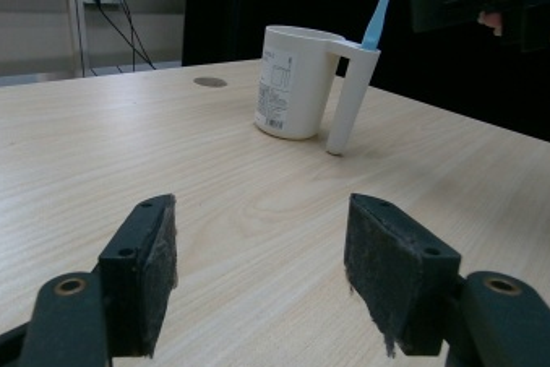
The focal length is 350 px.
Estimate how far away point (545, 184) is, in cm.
34.3
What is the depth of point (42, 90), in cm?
39.6
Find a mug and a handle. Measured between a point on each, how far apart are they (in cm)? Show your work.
Mug: pixel (304, 52), depth ≈ 30.3 cm
Handle: pixel (364, 57), depth ≈ 28.2 cm
Difference in the image plane ≈ 4.6 cm
Depth difference = 30.3 - 28.2 = 2.1 cm
Total distance = √(difference in the image plane² + depth difference²) = √(4.6² + 2.1²) = 5.1 cm
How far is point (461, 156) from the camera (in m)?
0.376
